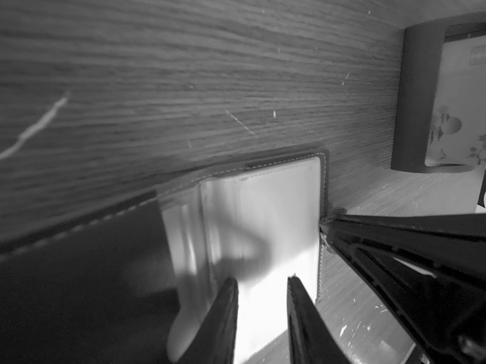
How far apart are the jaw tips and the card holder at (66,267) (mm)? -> approx. 71 mm
